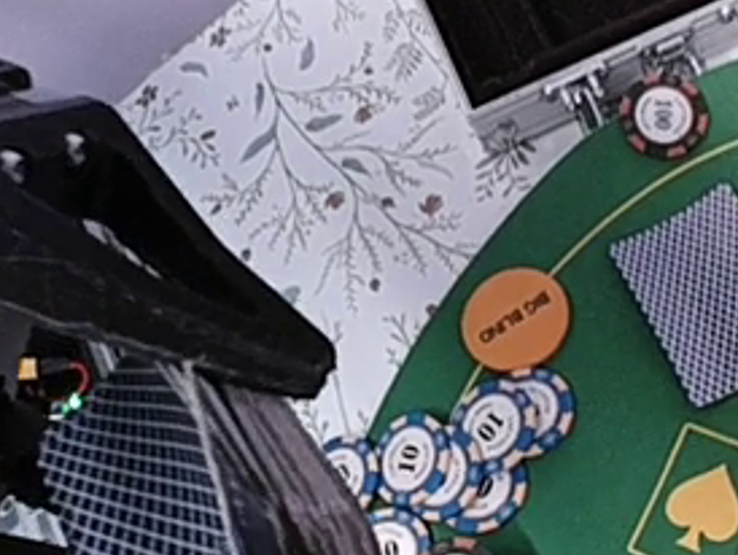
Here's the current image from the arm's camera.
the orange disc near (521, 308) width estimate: 1.8 inches.
